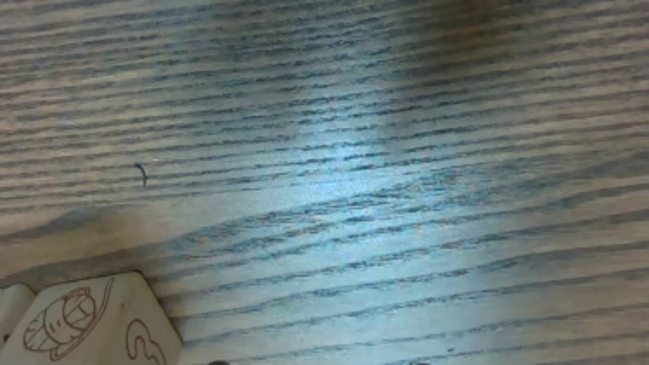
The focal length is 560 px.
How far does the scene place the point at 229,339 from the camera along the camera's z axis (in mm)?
153

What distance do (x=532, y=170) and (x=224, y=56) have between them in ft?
0.223

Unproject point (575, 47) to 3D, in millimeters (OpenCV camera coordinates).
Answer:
(47, -25, 105)

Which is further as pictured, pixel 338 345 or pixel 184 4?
pixel 338 345

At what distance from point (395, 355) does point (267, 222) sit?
0.055 meters

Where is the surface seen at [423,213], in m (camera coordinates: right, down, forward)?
(0.022, 0.007, 0.127)

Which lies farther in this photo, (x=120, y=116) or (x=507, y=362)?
(x=507, y=362)

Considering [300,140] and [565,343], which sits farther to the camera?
[565,343]

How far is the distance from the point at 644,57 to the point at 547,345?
0.079 metres

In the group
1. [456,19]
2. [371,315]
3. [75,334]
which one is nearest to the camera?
[456,19]

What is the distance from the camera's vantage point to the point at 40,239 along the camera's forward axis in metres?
0.137

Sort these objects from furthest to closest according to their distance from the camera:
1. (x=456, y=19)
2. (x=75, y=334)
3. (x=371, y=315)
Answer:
(x=371, y=315), (x=75, y=334), (x=456, y=19)

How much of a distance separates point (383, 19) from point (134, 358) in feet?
0.305

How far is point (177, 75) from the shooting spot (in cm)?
11.1

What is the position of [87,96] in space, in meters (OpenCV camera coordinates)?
(-0.049, -0.018, 0.115)

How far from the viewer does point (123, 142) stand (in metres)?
0.120

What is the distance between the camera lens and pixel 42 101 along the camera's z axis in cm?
11.6

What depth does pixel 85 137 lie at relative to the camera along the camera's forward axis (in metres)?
0.120

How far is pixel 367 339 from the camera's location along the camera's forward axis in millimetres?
150

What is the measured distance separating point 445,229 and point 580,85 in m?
0.042

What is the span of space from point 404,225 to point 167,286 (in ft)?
0.205

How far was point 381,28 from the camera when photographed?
10.4 centimetres

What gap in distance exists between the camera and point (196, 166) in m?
0.123
